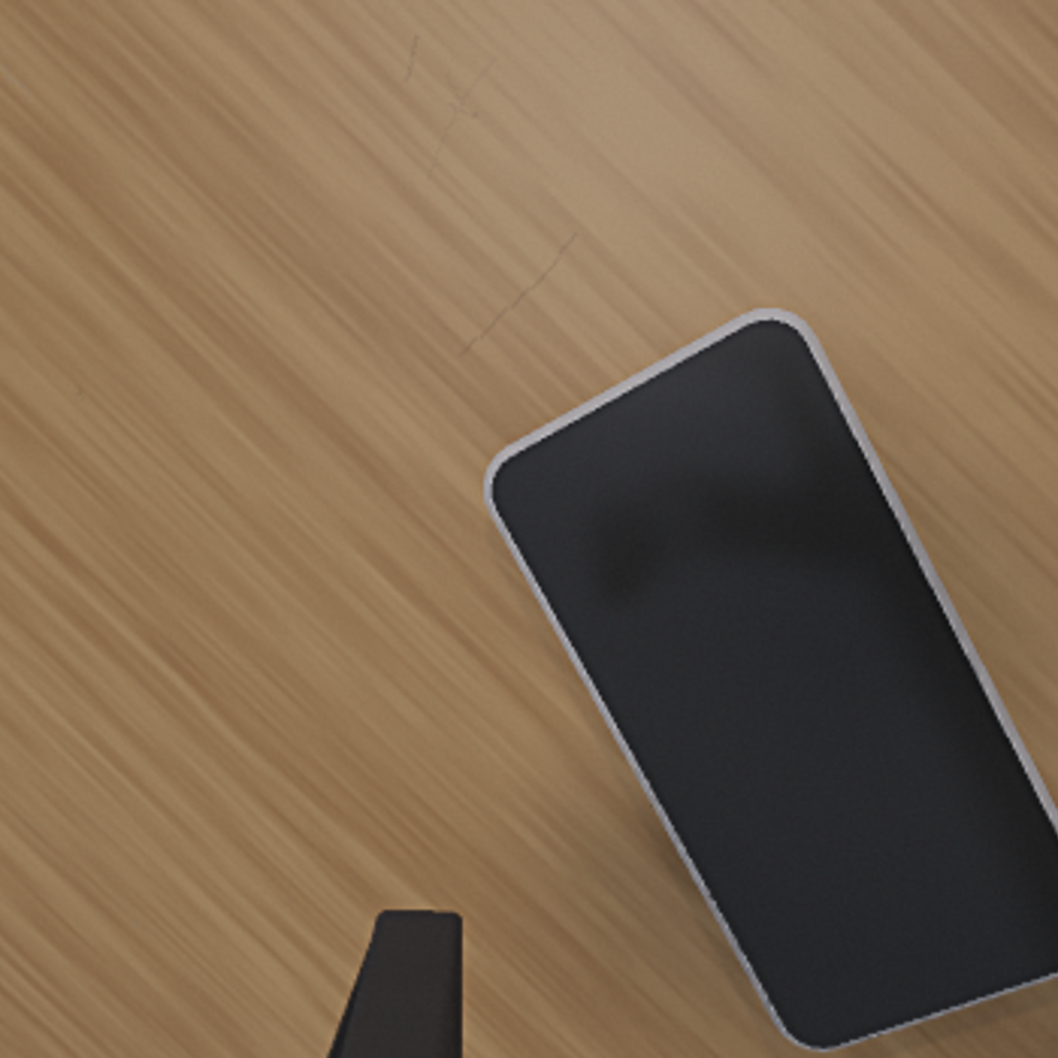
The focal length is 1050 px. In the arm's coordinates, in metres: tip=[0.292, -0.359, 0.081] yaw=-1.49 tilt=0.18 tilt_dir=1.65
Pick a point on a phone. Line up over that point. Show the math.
Phone: pixel (796, 687)
Going straight down, the gripper lands at: (827, 705)
Offset right in the image ~ -0.007 m
Offset up in the image ~ 0.004 m
Image right, in the arm's axes = (cos(yaw), sin(yaw)) = (cos(-1.49), sin(-1.49)) = (0.081, -0.997)
Image up, in the arm's axes = (-sin(yaw), cos(yaw)) = (0.997, 0.081)
Move = offset right * image right + offset up * image up = -0.007 * (0.081, -0.997) + 0.004 * (0.997, 0.081) = (0.003, 0.007) m
Goal = tip + move = (0.292, -0.359) + (0.003, 0.007) = (0.295, -0.352) m
Length of the move = sqrt(0.003**2 + 0.007**2) = 0.008 m
Lined up already (within 0.02 m)? 0.008 < 0.02, so yes
